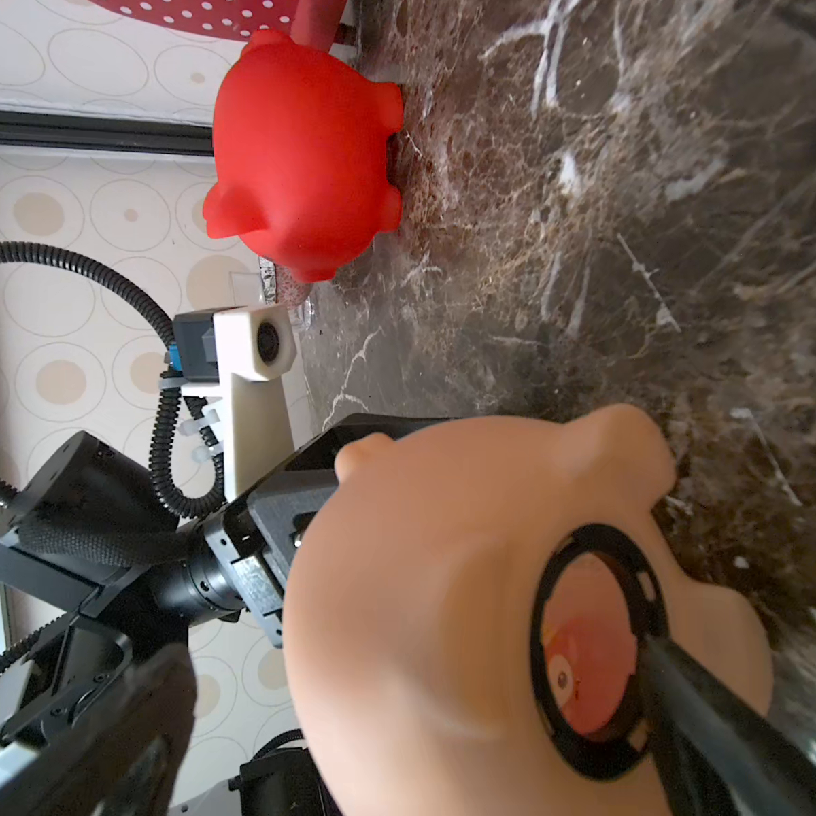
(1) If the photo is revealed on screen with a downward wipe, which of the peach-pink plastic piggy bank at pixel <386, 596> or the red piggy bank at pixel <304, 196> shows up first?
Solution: the red piggy bank
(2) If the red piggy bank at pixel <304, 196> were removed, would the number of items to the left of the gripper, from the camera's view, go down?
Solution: yes
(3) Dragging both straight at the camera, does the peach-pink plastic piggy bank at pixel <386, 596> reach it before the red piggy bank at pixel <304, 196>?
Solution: yes
